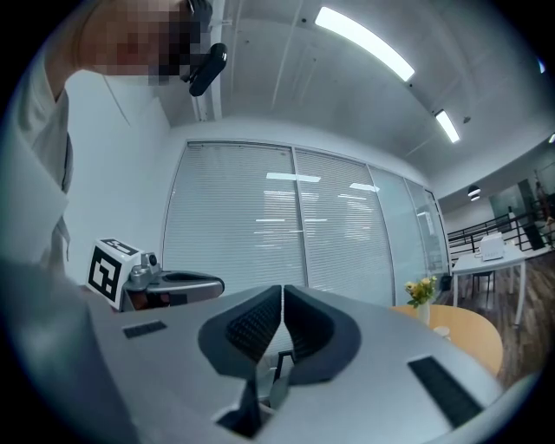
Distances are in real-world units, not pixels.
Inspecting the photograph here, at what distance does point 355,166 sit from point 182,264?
2024 mm

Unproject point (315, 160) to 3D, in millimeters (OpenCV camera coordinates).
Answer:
(380, -643, 1306)

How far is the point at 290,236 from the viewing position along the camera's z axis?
102.6 cm

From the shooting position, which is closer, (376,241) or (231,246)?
(231,246)

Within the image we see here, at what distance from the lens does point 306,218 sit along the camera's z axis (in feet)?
3.599

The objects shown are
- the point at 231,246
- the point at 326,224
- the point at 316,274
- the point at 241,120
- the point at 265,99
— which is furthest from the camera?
the point at 265,99

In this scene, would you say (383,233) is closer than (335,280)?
No

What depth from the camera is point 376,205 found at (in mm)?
1345

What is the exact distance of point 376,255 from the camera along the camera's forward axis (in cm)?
116.8

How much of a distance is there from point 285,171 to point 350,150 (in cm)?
106.3

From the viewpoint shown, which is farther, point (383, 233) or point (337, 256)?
point (383, 233)

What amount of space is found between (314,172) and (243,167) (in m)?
0.695

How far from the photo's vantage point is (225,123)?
1197 mm

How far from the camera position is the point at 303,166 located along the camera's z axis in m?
1.246

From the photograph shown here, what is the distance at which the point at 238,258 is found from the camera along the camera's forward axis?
2.948ft

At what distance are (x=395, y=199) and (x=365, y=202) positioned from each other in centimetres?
67.9

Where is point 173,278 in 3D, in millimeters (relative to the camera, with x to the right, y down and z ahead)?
(-165, 91, 162)

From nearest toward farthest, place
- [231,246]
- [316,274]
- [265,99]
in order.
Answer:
[231,246] < [316,274] < [265,99]

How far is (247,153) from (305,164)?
1.927ft

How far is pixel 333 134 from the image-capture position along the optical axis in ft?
4.961

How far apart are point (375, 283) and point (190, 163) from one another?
2130mm

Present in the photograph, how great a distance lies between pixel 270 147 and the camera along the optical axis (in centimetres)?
122.5

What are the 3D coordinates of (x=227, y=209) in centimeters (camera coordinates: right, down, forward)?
(-40.5, -8.9, 97.6)
